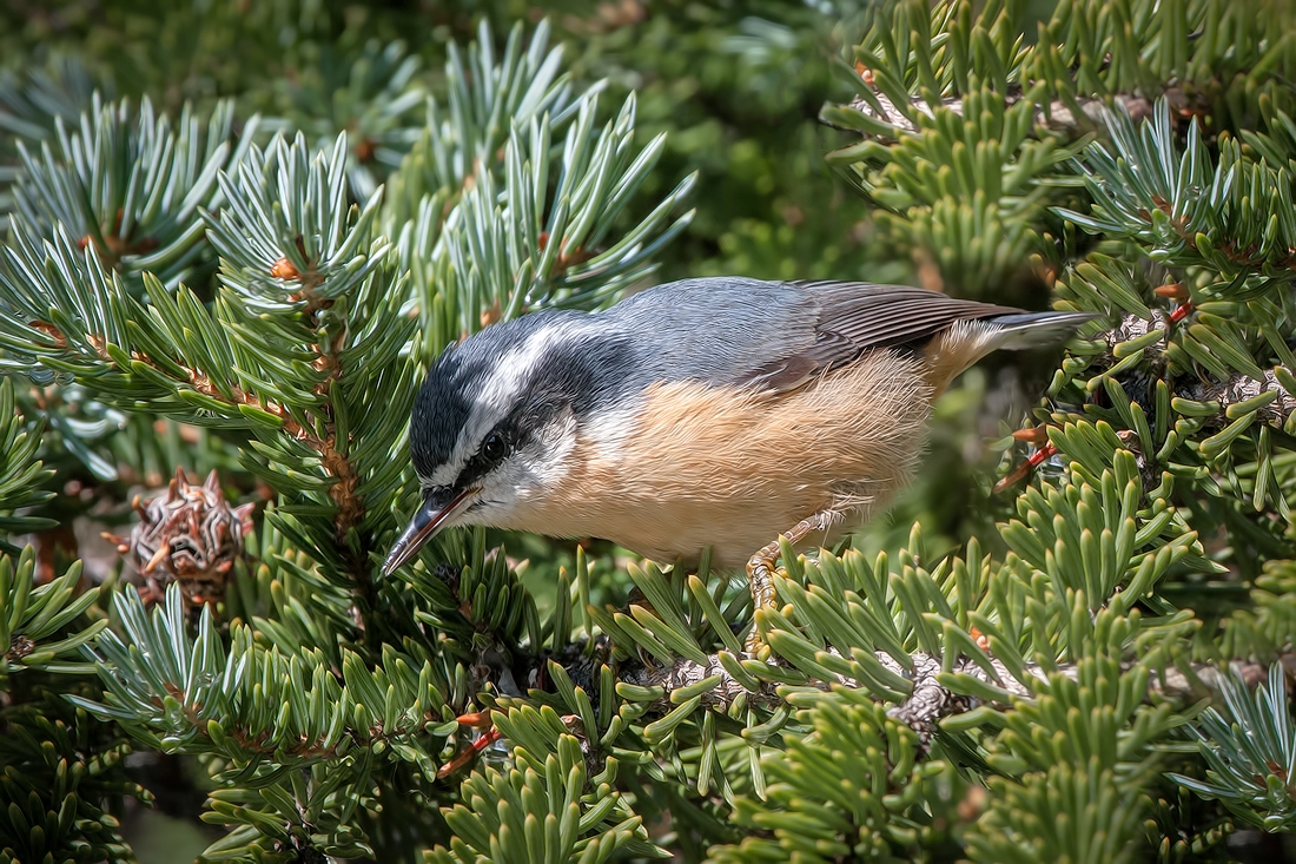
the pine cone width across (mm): 18
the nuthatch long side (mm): 110
